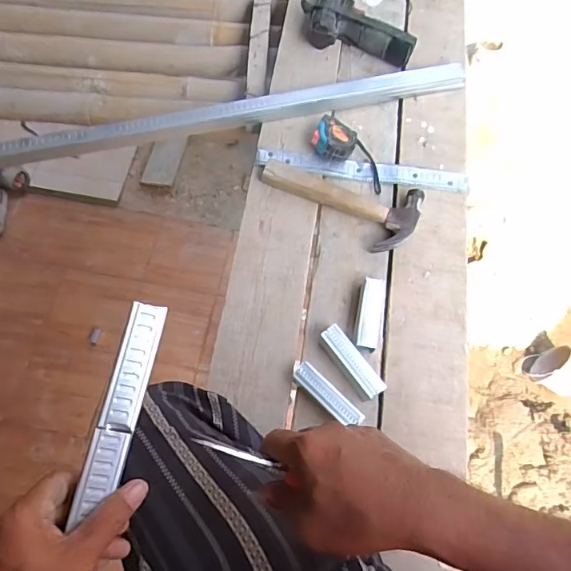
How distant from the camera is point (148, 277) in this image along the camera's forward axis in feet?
7.742

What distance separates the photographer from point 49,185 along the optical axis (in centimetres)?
255.4

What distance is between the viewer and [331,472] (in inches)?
12.62

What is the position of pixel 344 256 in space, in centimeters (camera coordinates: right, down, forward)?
(9.0, -4.4, 70.5)

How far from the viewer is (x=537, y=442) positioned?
7.132ft

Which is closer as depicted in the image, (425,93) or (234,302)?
(234,302)

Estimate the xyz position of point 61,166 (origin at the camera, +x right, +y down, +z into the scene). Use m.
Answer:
(-1.238, -0.655, 2.554)

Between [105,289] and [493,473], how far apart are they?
204.0cm

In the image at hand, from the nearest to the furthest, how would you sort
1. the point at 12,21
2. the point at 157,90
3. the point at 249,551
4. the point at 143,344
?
the point at 143,344 → the point at 249,551 → the point at 157,90 → the point at 12,21

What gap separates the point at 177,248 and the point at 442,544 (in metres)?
2.258

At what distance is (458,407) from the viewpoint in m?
0.606

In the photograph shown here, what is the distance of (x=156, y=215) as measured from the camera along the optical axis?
2.441 meters

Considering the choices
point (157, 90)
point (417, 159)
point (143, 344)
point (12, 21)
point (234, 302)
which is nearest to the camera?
point (143, 344)

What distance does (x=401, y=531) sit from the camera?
29.5cm

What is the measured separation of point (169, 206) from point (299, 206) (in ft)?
6.111

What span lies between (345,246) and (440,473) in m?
0.431

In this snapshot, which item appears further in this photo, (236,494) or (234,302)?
(234,302)

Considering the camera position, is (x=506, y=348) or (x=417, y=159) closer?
(x=417, y=159)

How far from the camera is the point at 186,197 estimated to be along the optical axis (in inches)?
98.05

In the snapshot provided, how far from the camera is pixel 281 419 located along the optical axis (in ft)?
1.988

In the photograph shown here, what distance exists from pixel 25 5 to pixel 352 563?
1.243 metres

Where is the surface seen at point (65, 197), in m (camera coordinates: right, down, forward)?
(-1.149, -0.462, 2.421)

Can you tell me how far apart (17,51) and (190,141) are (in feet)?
5.226
